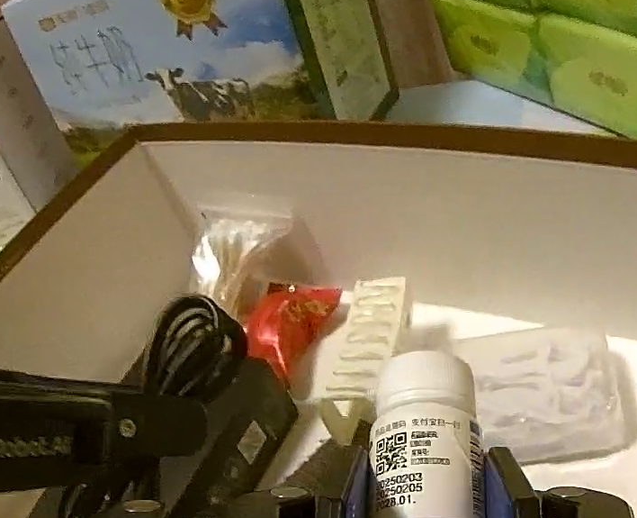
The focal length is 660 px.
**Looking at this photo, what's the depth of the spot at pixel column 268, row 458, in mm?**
317

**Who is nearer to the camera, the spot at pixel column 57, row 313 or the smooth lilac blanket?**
not visible

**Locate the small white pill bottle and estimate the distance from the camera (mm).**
column 427, row 454, 129 mm

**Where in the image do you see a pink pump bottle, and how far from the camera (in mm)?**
not in frame

